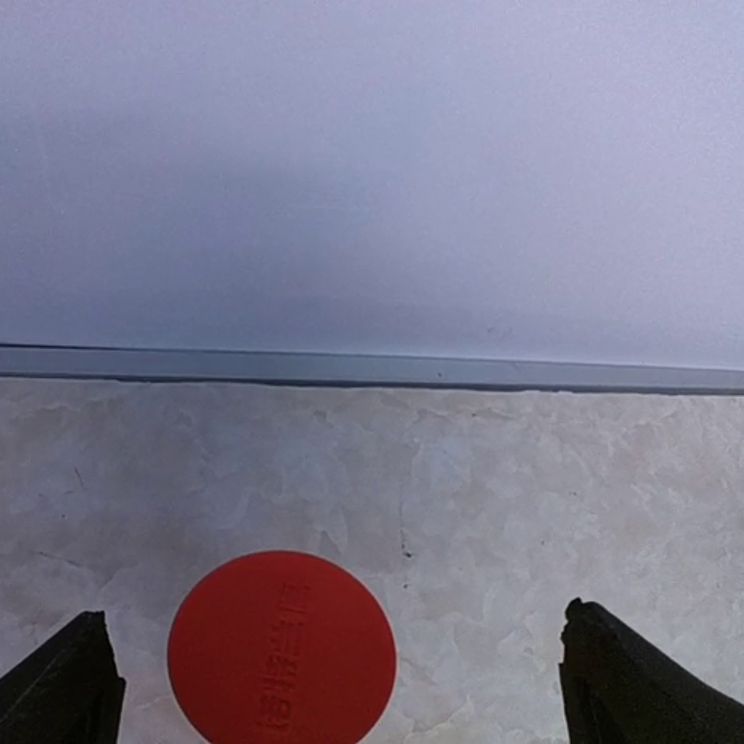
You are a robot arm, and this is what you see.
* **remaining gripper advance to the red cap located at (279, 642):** 11 millimetres
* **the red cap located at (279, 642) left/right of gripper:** left
